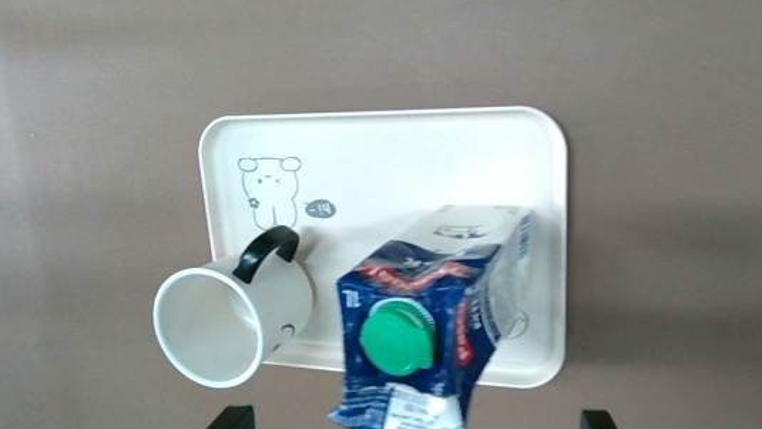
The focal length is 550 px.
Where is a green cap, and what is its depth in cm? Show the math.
Pixel: (396, 331)
Edges: (397, 300), (397, 375)
Apparent span = 375 - 300 = 75 px
Physical span ≈ 3.3 cm
Distance from the camera = focal length × physical span / apparent span = 550 × 3.3 / 75 = 24.2 cm
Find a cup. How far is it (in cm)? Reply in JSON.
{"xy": [222, 314], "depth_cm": 47.1}
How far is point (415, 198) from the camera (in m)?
0.438
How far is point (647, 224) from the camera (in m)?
0.401
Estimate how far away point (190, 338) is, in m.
0.441
